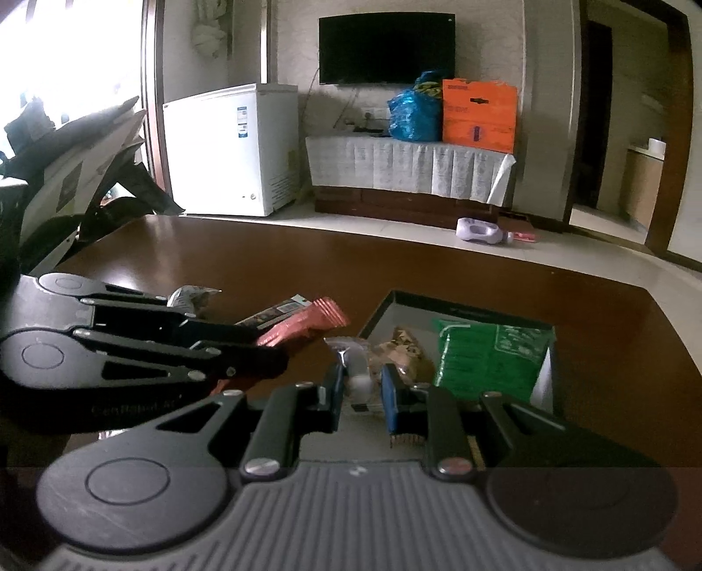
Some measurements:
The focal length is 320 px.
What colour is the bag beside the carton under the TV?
Bright blue
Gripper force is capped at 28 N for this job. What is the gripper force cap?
The gripper force cap is 28 N.
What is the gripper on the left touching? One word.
Packet
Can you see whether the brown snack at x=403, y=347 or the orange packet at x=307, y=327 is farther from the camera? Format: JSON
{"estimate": "brown snack"}
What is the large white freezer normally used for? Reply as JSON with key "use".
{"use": "keeping food frozen"}
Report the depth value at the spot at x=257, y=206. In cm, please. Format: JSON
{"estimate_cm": 209}
